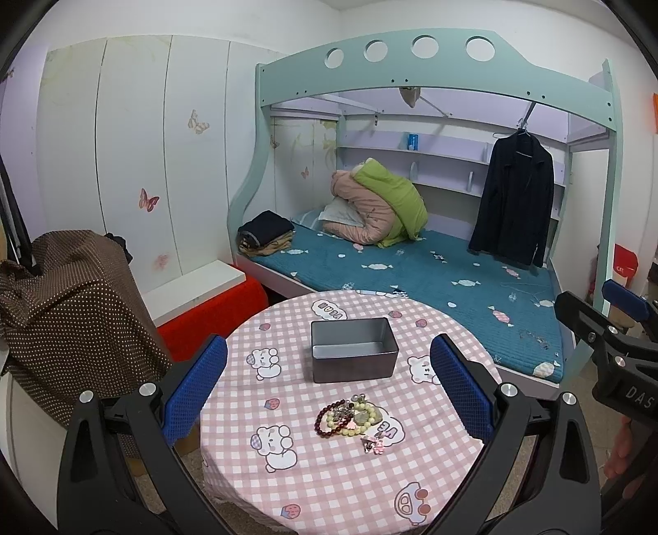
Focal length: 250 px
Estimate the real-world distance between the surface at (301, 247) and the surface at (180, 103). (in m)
approx 1.16 metres
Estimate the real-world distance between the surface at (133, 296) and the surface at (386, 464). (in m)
approx 0.88 metres
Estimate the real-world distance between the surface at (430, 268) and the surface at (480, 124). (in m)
approx 1.15 metres
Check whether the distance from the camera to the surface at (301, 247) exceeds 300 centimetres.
nope
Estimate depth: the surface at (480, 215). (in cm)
The depth is 142 centimetres.
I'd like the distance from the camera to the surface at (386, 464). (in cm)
I'd estimate 26 centimetres.
